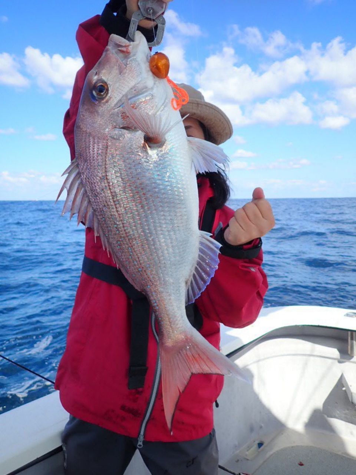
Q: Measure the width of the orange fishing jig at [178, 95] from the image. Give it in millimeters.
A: 32
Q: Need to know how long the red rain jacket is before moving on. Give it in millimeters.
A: 802
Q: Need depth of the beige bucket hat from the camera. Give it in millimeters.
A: 1002
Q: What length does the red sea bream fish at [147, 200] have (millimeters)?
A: 620
